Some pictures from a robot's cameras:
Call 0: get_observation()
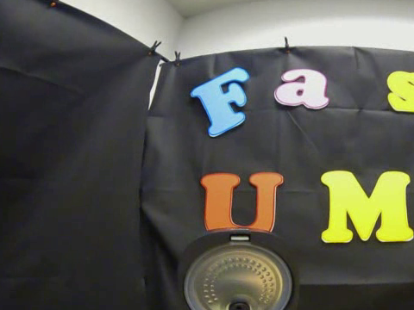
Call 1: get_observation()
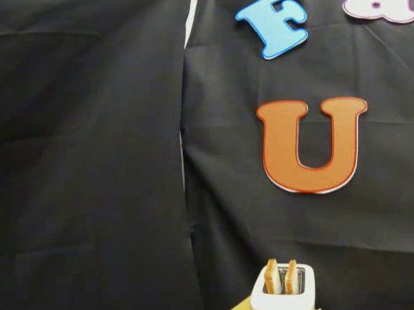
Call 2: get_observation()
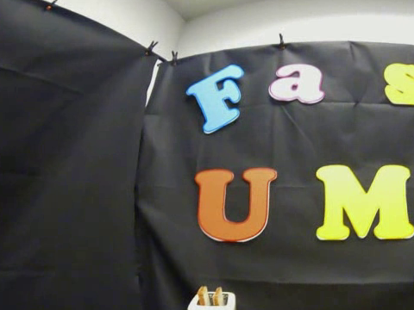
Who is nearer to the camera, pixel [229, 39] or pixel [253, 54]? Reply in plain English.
Checking pixel [229, 39] against pixel [253, 54], the one with less depth is pixel [253, 54].
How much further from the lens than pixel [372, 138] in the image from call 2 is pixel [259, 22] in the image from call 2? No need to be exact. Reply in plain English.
Relative to the camera, pixel [259, 22] in the image from call 2 is deeper than pixel [372, 138] in the image from call 2 by 68 centimetres.
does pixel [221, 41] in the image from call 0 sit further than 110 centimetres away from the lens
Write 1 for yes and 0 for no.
1
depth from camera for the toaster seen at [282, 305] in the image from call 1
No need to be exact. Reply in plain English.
From where the picture was taken, the toaster seen at [282, 305] in the image from call 1 is about 38 centimetres away.
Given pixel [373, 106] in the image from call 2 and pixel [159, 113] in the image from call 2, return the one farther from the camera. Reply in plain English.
Depth comparison of pixel [373, 106] in the image from call 2 and pixel [159, 113] in the image from call 2: the farther is pixel [159, 113] in the image from call 2.
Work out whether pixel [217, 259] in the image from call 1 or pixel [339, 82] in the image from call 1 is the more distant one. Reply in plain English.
Seen from the camera, of pixel [217, 259] in the image from call 1 and pixel [339, 82] in the image from call 1 the further one is pixel [217, 259] in the image from call 1.
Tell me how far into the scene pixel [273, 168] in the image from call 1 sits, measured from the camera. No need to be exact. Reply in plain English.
The picture puts pixel [273, 168] in the image from call 1 at a depth of 75 centimetres.
